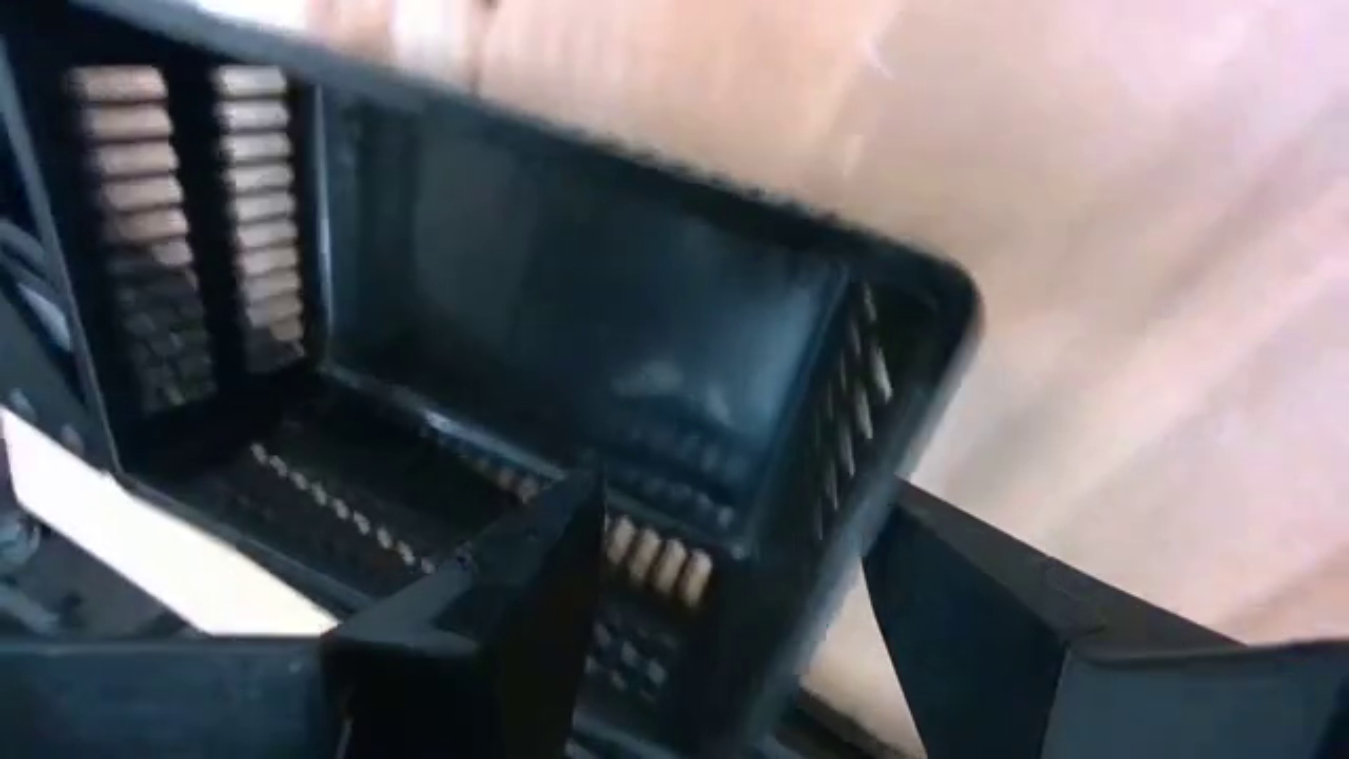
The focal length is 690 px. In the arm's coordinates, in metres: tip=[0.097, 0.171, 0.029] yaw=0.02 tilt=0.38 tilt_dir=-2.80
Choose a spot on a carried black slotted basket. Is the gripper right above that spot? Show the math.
Carried black slotted basket: at (631, 361)
Going straight down, the gripper lands at: (805, 374)
Offset right in the picture ≈ -0.043 m
Offset up in the picture ≈ -0.005 m
Picture right, in the arm's axes = (cos(yaw), sin(yaw)) = (cos(0.02), sin(0.02)) = (1.000, 0.020)
Picture up, in the arm's axes = (-sin(yaw), cos(yaw)) = (-0.020, 1.000)
Move = offset right * picture right + offset up * picture up = -0.043 * (1.000, 0.020) + (-0.005) * (-0.020, 1.000) = (-0.043, -0.006) m
Goal = tip + move = (0.097, 0.171) + (-0.043, -0.006) = (0.054, 0.165) m
Distance to move = sqrt((-0.043)^2 + (-0.006)^2) = 0.043 m
Lined up (within 0.02 m)? 0.043 >= 0.02, so no
